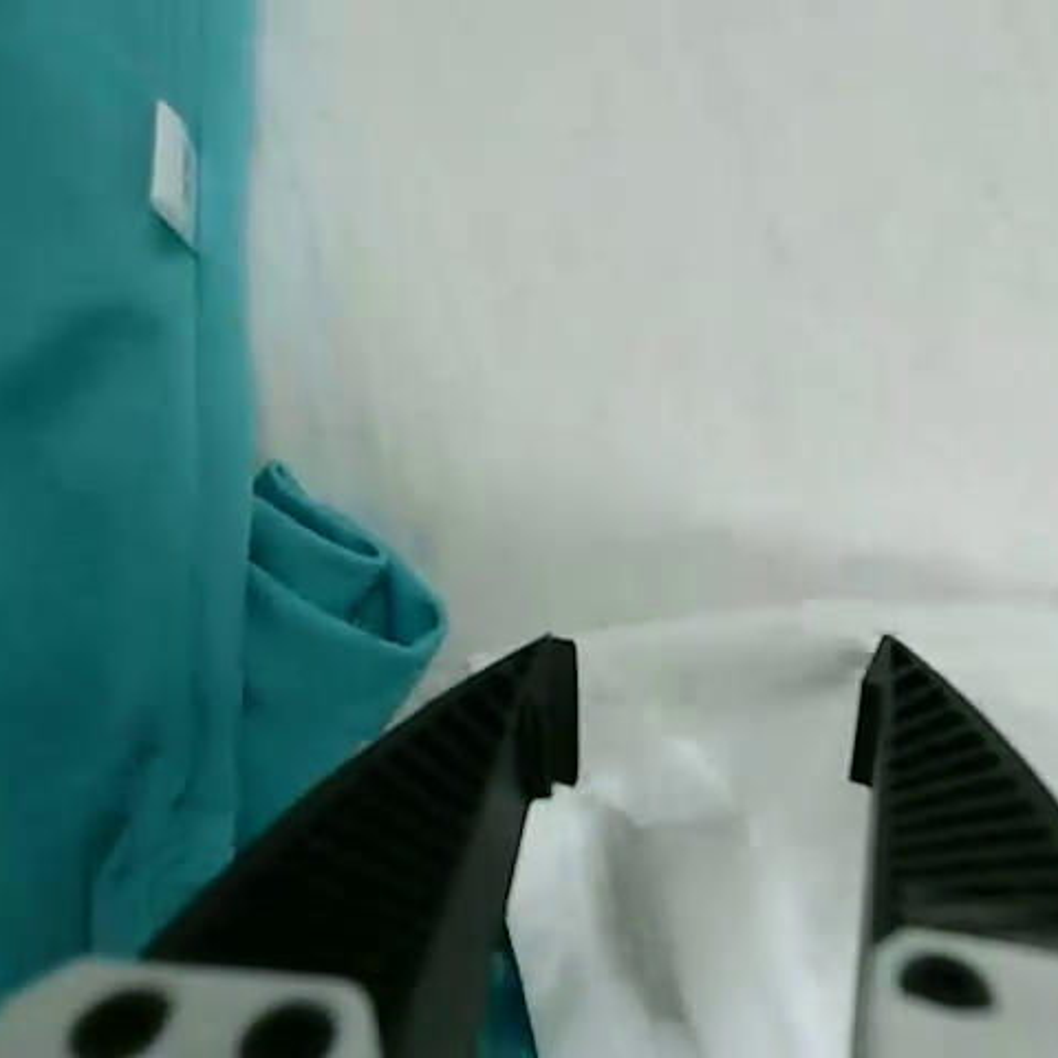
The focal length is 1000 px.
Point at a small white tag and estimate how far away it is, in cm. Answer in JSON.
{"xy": [177, 175], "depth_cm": 13.9}
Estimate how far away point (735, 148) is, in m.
0.137
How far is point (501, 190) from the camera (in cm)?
14.0
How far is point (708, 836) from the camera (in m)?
0.157
